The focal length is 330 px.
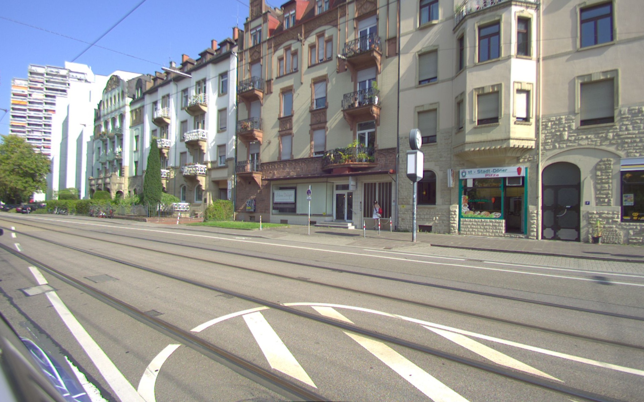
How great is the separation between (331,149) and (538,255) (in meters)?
14.8

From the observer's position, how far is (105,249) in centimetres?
1133

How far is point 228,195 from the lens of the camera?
103 ft

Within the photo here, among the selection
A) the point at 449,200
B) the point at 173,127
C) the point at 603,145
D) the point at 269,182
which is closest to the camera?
the point at 603,145

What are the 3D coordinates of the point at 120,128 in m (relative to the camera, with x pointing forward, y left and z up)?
(49.04, 28.73, 10.20)

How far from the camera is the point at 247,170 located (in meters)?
30.1

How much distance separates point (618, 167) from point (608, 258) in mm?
5440

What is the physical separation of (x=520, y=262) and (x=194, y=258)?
1030 centimetres

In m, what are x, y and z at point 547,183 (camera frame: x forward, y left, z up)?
(15.89, -10.97, 0.74)

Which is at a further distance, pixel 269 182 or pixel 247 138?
pixel 247 138

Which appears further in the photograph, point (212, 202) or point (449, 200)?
point (212, 202)

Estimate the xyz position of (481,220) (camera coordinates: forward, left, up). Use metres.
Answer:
(17.39, -8.52, -1.04)

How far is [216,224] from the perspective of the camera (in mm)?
25303

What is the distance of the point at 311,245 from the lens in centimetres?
1548

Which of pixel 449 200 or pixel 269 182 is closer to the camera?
pixel 449 200

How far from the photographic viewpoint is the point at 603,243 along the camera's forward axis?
14242 millimetres

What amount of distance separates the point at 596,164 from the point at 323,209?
1540 centimetres

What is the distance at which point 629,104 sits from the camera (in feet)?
46.0

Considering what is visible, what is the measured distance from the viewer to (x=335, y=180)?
77.6ft

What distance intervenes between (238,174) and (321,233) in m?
12.5

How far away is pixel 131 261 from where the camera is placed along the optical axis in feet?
28.5

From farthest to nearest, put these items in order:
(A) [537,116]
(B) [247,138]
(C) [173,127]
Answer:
(C) [173,127] → (B) [247,138] → (A) [537,116]

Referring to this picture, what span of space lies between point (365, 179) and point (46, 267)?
1743 centimetres
